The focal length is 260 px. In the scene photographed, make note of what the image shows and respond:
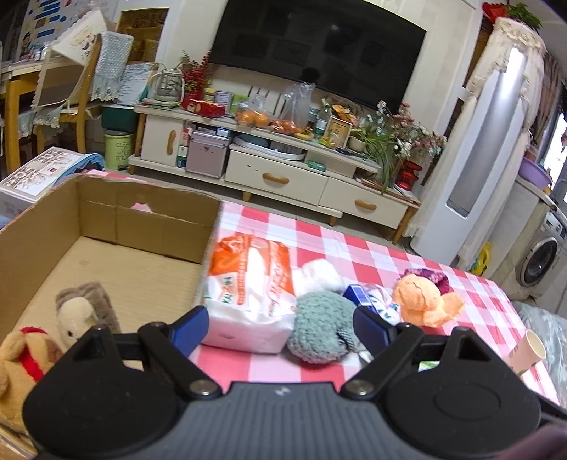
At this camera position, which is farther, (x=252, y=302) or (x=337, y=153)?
(x=337, y=153)

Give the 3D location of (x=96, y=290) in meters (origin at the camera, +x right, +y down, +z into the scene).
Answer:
(-0.158, 0.037, 0.182)

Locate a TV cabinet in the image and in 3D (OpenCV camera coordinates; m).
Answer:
(284, 177), at (0.008, -0.376, 1.385)

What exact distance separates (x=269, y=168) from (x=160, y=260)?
1129 millimetres

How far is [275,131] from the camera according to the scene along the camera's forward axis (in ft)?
4.237

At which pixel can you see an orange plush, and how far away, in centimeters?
(424, 301), 33.2 centimeters

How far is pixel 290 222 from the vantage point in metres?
0.523

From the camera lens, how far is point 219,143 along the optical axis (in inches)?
50.28

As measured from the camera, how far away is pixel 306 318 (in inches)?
10.17

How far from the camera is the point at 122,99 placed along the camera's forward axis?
1.263m

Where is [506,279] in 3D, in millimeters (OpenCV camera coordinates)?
(1692, 241, 1442)

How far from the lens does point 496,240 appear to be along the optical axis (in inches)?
61.68

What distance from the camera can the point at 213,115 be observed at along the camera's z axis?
1.201m

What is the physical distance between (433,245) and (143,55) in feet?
7.577

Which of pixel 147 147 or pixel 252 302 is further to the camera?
pixel 147 147

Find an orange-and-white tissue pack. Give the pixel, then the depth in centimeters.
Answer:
(248, 280), 24.6 centimeters

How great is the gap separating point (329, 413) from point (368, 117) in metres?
1.684

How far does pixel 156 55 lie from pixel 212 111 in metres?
0.715

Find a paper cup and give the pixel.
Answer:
[530,350]

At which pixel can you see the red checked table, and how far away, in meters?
[372, 255], 0.510 meters

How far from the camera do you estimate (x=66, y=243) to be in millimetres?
268

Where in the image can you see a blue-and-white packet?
(365,299)

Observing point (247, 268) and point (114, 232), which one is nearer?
point (247, 268)
